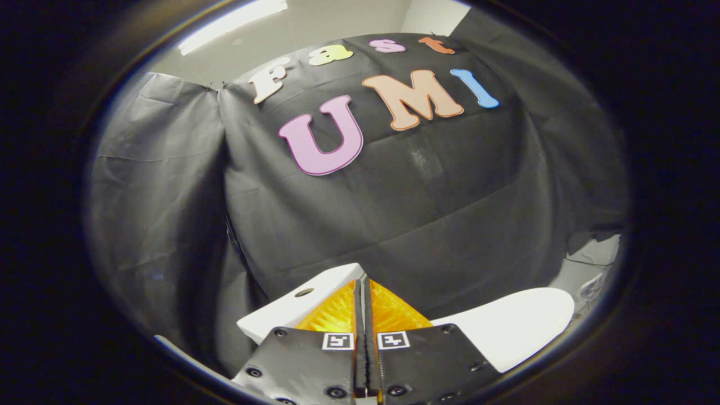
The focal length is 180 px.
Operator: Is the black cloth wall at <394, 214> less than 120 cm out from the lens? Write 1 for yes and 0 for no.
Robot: 1
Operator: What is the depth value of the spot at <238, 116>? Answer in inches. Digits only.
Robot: 23.1
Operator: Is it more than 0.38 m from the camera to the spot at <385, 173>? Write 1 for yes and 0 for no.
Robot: 1
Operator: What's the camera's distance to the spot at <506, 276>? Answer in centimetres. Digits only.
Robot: 56.5
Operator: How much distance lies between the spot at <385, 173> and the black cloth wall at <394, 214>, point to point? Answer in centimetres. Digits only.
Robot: 15.1
